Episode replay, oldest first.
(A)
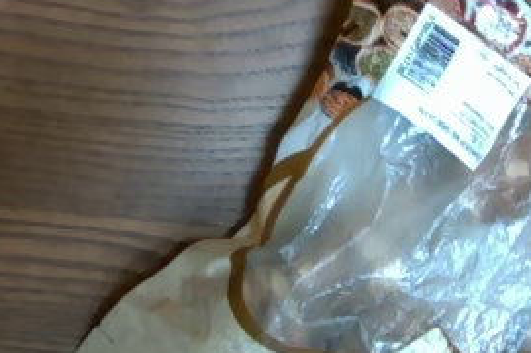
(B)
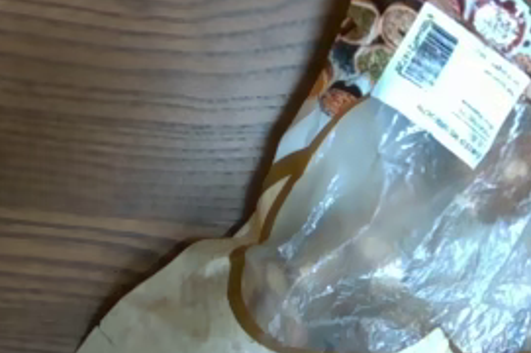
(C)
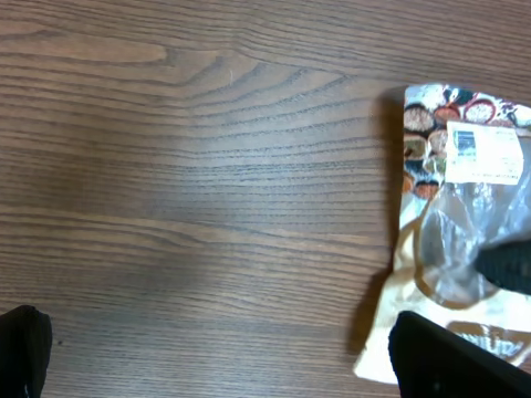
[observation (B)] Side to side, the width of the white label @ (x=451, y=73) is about 4.4 centimetres.
